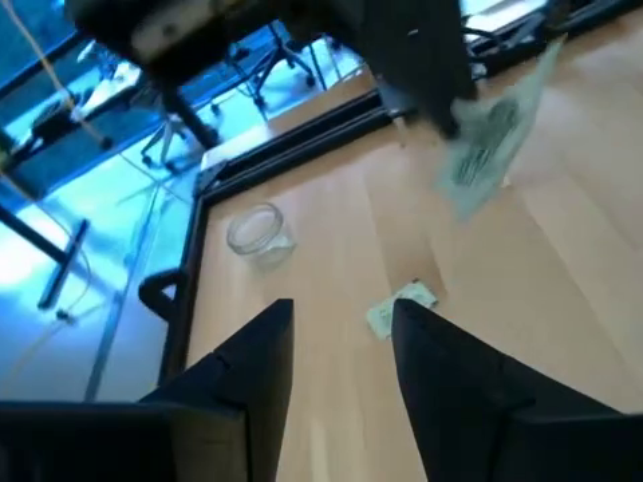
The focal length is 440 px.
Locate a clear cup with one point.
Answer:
[256,230]

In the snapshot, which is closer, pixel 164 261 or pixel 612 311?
pixel 612 311

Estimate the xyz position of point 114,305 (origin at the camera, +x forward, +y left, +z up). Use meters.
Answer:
(2.191, 1.083, -0.340)

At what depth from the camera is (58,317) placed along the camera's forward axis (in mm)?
2351

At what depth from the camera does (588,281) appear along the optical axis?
0.345 meters

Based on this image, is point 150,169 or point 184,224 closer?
point 184,224

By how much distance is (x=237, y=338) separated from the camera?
80 millimetres

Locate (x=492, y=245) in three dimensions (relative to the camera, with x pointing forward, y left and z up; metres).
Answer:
(0.402, -0.154, -0.004)

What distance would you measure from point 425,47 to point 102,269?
107.02 inches

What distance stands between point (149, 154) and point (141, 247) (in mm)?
953

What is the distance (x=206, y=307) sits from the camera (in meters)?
0.522

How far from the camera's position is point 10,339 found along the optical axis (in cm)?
243.3

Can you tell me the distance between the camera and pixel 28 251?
3.138 meters

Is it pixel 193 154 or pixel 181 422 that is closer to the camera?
pixel 181 422

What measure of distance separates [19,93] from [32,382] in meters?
2.200

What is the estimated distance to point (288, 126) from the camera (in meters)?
0.684

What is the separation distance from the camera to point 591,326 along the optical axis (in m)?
0.324
